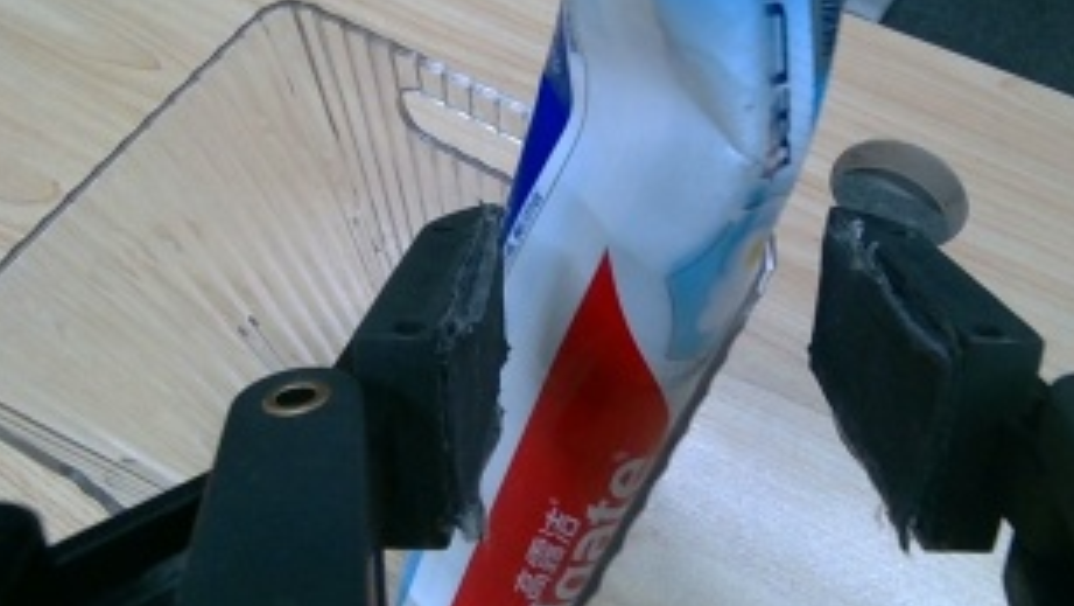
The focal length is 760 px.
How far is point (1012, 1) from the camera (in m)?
1.325
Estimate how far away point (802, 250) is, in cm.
26.1
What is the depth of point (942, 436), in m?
0.073
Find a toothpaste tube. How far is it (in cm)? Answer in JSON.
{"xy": [697, 29], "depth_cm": 8.7}
